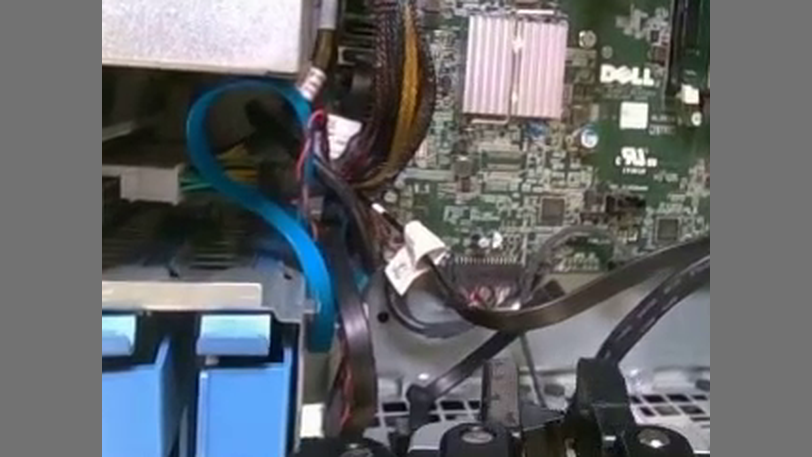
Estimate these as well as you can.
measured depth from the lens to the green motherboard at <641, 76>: 32.6 centimetres.
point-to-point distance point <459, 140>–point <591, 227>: 7.5 centimetres.
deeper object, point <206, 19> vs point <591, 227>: Point <591, 227>.
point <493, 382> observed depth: 15.6 centimetres.
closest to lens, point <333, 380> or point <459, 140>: Point <333, 380>.
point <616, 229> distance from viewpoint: 34.1 centimetres.
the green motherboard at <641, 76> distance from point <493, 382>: 21.6 centimetres.
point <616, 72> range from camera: 32.4 centimetres.
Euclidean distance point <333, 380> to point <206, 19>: 13.1 centimetres.
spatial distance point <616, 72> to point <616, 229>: 7.3 centimetres.
